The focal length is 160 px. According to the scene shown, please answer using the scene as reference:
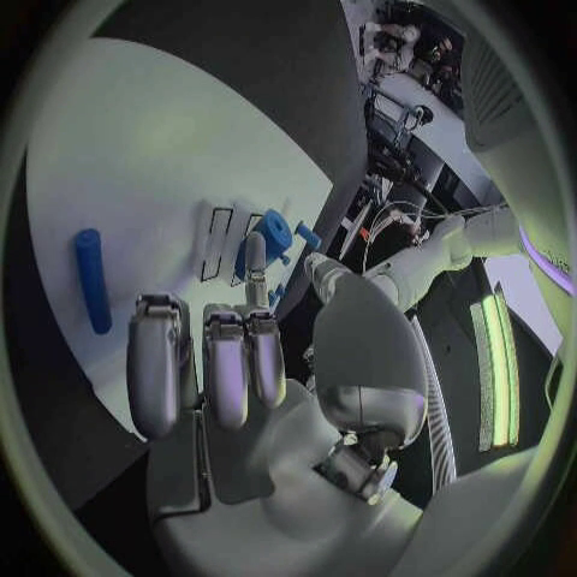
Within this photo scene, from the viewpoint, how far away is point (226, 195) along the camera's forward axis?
11.7 cm

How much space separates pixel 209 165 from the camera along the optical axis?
9.0cm

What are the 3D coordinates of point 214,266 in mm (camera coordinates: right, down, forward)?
(-63, -14, 136)

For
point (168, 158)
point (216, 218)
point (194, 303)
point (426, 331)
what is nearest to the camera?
point (168, 158)

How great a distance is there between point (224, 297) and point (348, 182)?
1.318 feet

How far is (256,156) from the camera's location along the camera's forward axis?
0.390 feet

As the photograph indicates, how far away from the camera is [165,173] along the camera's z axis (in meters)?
0.069

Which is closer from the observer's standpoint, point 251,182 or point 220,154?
point 220,154

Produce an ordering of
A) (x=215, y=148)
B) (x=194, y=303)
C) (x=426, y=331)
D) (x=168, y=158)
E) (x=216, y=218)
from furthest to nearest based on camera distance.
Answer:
(x=426, y=331), (x=194, y=303), (x=216, y=218), (x=215, y=148), (x=168, y=158)

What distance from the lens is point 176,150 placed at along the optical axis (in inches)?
2.63

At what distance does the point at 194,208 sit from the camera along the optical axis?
9.9 cm

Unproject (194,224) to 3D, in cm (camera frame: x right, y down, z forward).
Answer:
(-6.8, -3.7, 10.6)

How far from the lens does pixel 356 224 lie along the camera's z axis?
1.451 metres

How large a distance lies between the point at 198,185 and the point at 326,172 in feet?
0.744

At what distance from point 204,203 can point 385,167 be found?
65.5 centimetres

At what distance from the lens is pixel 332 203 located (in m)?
0.375

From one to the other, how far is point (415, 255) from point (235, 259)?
0.414m

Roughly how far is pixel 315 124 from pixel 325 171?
3.69 inches

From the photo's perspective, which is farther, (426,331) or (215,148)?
(426,331)

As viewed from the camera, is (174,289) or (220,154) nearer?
(220,154)

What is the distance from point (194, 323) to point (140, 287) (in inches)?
3.28

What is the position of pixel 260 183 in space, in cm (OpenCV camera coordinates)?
(-2.4, -7.9, 14.1)

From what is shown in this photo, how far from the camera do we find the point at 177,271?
11.3 cm
